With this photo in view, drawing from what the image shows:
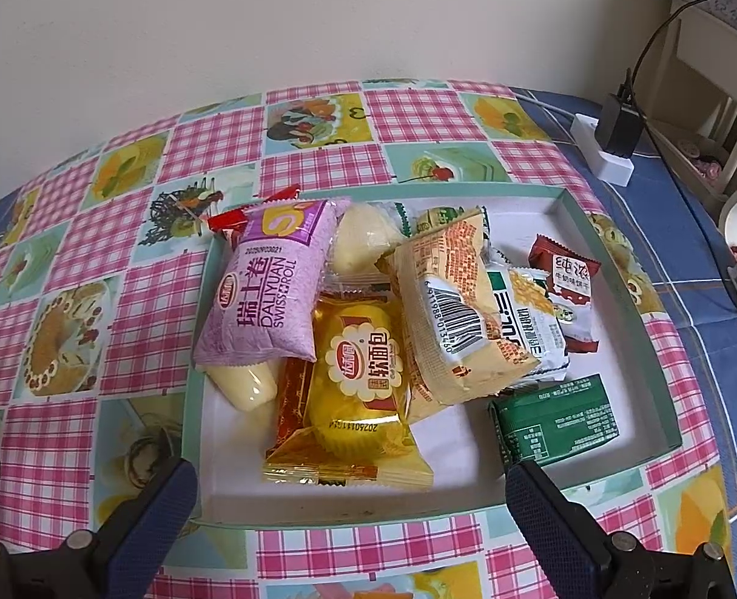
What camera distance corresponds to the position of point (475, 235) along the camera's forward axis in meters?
0.188

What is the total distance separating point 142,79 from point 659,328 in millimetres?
660

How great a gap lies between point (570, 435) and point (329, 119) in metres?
0.393

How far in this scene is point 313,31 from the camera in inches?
15.72

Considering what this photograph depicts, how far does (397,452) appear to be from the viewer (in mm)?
153

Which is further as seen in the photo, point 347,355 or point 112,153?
point 112,153

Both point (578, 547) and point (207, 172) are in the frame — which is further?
point (207, 172)

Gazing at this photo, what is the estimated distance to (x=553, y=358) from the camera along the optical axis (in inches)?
7.02

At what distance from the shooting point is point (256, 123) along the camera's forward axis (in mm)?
404

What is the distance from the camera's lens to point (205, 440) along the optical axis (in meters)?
0.192

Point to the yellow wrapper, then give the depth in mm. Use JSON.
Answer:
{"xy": [360, 385], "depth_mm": 155}

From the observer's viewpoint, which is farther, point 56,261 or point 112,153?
point 112,153

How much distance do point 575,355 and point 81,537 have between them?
0.883 feet

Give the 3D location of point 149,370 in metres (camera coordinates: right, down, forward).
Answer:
(-0.154, 0.046, 0.227)

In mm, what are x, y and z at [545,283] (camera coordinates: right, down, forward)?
(107, -12, 209)

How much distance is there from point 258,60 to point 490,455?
51.8cm

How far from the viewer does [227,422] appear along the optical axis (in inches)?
7.98

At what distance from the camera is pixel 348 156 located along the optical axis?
14.10 inches
